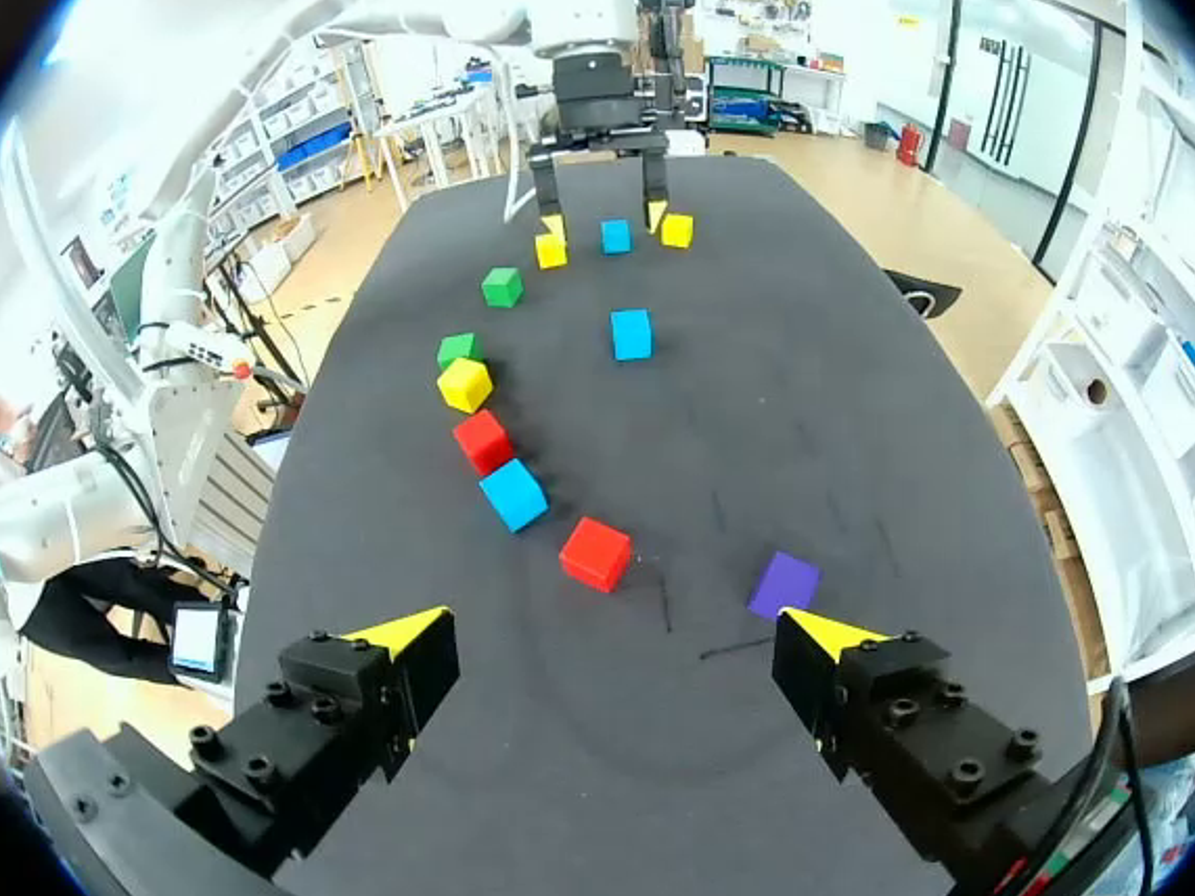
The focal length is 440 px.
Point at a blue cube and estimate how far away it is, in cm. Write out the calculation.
Location: (513, 490)
Edge pixels: (498, 469), (531, 519)
Apparent size = √((531 - 498)² + (519 - 469)²) = 60 px
True size ≈ 3.9 cm
Distance = focal length · true size / apparent size = 440 · 3.9 / 60 = 28.6 cm
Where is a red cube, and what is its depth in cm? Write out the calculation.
Location: (597, 553)
Edge pixels: (568, 540), (624, 568)
Apparent size = √((624 - 568)² + (568 - 540)²) = 63 px
True size ≈ 3.6 cm
Distance = focal length · true size / apparent size = 440 · 3.6 / 63 = 25.1 cm
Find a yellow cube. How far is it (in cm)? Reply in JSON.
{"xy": [465, 382], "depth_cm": 32.5}
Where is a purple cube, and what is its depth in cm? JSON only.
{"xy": [787, 585], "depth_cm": 22.9}
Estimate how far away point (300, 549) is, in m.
0.280
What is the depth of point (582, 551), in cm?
24.7
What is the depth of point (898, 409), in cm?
33.5
